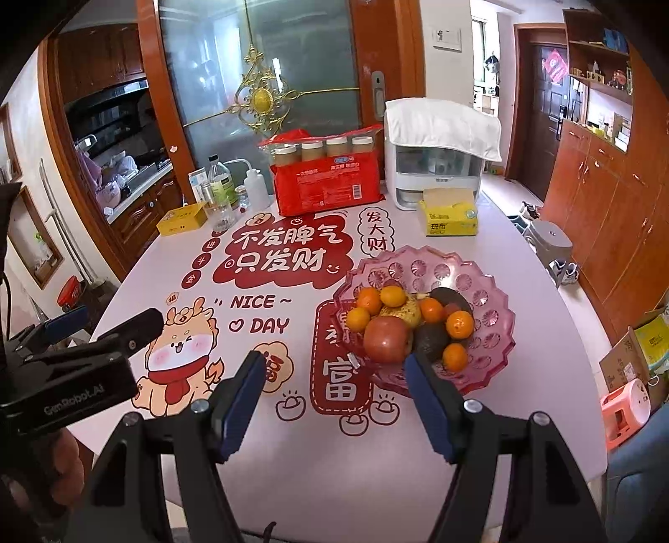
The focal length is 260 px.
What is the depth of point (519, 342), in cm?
34.8
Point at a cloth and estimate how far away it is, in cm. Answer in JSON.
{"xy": [175, 378], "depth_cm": 36.6}
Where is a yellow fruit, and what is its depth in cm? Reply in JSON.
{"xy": [393, 296], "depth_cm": 34.7}
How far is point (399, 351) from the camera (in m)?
0.295
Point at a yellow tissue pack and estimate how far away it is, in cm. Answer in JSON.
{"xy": [447, 211], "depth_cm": 53.0}
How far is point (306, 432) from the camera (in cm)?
30.1
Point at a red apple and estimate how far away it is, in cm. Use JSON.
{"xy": [386, 342], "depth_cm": 30.0}
